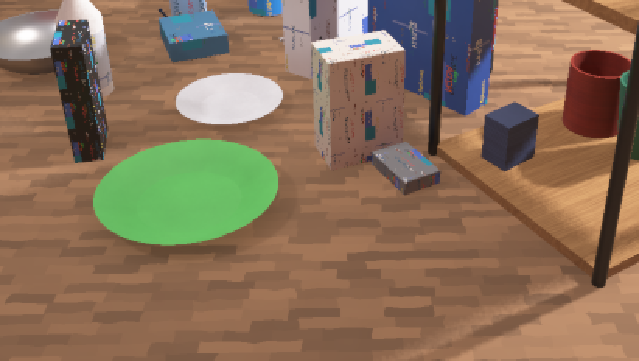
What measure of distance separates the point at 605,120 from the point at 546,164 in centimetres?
11.3

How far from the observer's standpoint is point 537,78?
1.267 m

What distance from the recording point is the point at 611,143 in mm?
1075

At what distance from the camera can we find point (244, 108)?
1207 millimetres

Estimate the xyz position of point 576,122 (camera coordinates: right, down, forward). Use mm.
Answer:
(355, -80, 1090)

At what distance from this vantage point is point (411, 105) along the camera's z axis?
120.8cm

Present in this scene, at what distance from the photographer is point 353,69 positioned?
997 millimetres

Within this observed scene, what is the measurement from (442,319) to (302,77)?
568 mm

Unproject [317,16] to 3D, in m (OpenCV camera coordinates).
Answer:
(-0.003, -0.253, 1.238)

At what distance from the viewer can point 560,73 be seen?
1.278m

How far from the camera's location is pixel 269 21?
4.848ft

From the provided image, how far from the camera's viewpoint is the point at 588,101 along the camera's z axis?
106.1 cm

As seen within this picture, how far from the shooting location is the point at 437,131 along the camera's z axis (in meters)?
1.071

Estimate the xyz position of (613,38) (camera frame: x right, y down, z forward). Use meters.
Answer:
(0.523, -0.252, 1.385)
